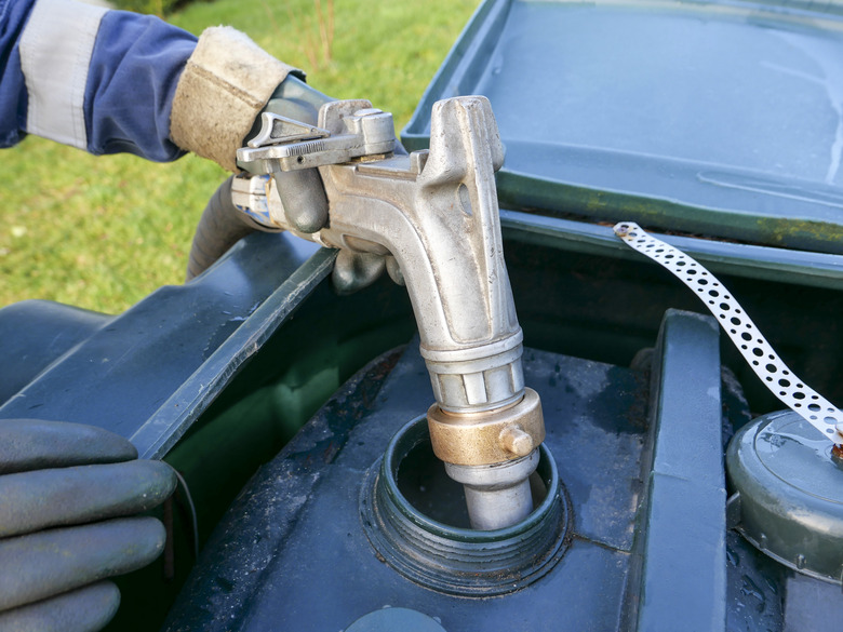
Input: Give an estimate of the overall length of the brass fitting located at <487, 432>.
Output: The true length of the brass fitting located at <487, 432>, not its pixel size, is 7.0 cm.
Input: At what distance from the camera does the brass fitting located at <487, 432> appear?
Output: The estimated depth of the brass fitting located at <487, 432> from the camera is 58.5 cm.
